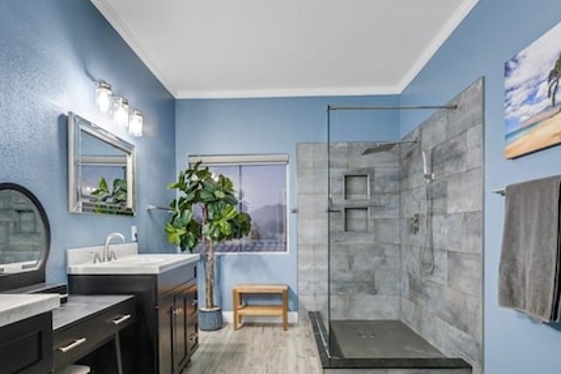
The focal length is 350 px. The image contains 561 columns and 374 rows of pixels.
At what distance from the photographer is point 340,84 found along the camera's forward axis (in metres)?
4.19

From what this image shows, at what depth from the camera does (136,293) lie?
2050 mm

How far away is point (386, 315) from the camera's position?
392 cm

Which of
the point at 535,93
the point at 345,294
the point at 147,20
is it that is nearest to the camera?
the point at 535,93

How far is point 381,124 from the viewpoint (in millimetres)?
4298

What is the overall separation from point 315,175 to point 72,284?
2848mm

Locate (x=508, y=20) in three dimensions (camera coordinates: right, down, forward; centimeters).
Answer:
(136, -98, 223)

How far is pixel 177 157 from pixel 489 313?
3.54 metres

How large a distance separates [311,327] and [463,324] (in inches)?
64.3

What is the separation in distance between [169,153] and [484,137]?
3.14 meters

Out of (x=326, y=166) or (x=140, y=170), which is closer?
(x=140, y=170)

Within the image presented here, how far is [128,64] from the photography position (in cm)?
309

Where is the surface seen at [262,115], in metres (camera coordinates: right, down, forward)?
(-0.22, -0.83, 4.32)

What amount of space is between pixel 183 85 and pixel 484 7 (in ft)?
9.74

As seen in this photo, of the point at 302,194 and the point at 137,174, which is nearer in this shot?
the point at 137,174

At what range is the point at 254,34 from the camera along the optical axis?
308 centimetres

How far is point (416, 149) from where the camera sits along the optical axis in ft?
12.0

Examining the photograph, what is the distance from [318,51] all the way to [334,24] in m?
0.45

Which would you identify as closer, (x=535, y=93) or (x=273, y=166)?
(x=535, y=93)

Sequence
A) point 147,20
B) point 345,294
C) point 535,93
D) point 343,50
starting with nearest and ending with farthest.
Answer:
point 535,93 < point 147,20 < point 343,50 < point 345,294

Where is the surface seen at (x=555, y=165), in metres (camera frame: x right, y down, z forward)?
(1.35, -0.10, 1.76)

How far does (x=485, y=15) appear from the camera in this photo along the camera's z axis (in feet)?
8.11

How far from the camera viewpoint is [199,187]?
3706mm
